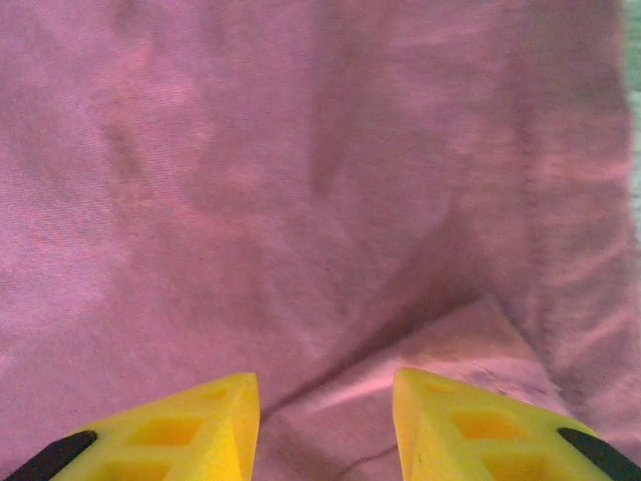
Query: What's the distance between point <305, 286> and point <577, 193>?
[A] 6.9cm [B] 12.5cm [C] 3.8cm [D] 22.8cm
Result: [A] 6.9cm
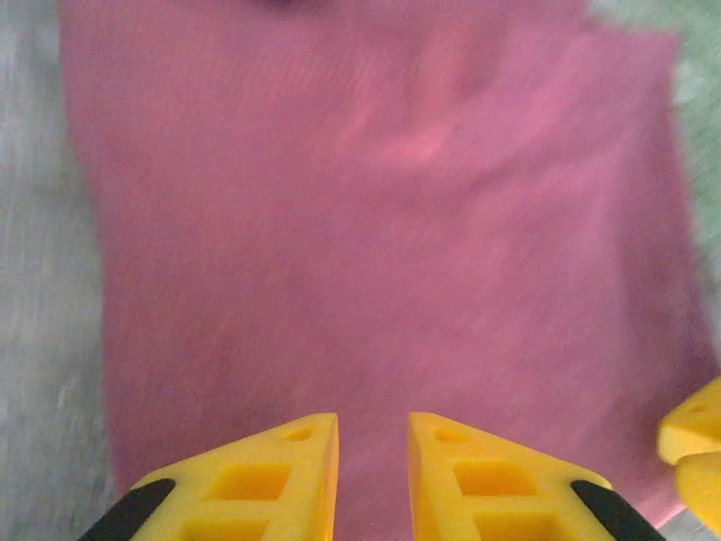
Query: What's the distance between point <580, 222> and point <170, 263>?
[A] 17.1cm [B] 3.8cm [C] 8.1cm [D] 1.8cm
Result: [A] 17.1cm
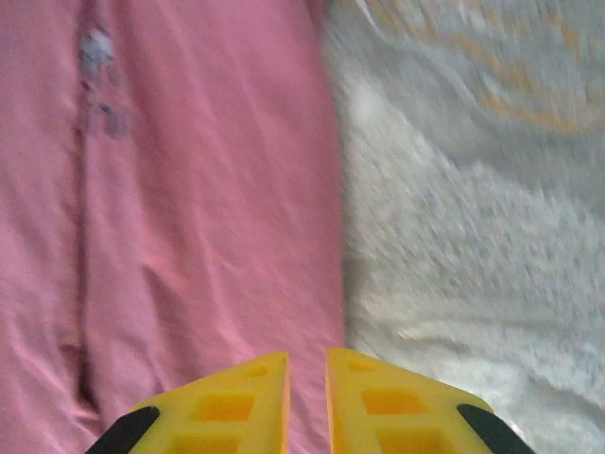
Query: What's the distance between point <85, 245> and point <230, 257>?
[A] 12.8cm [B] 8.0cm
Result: [B] 8.0cm
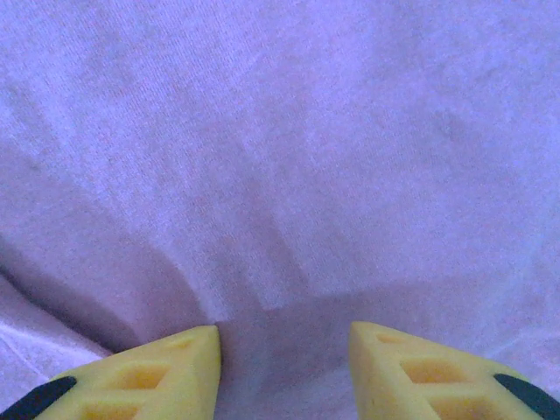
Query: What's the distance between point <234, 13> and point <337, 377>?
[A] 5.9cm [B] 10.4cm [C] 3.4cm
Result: [B] 10.4cm
